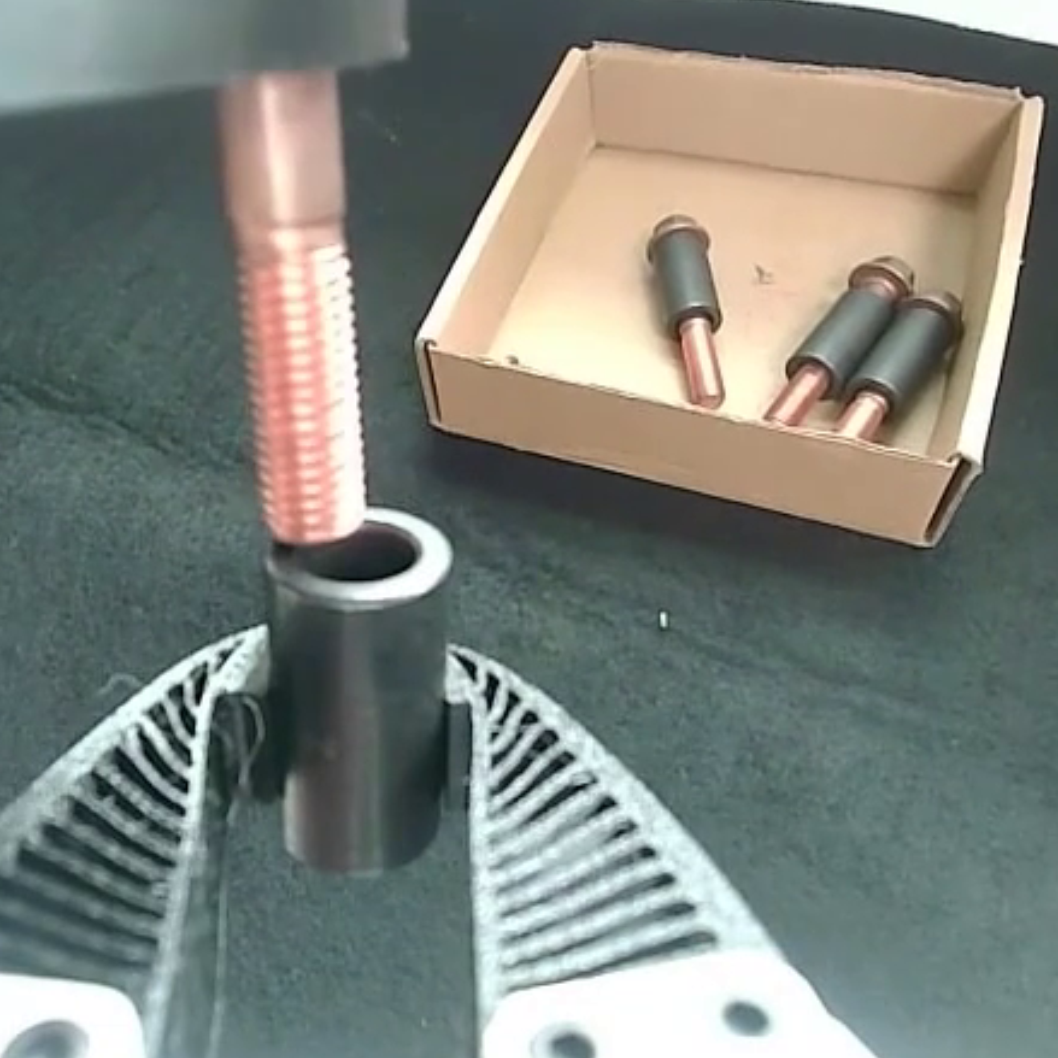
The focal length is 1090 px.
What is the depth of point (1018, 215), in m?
0.308
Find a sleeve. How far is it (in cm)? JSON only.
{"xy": [365, 757], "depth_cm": 11.9}
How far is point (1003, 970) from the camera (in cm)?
24.2
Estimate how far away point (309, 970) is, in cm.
26.8
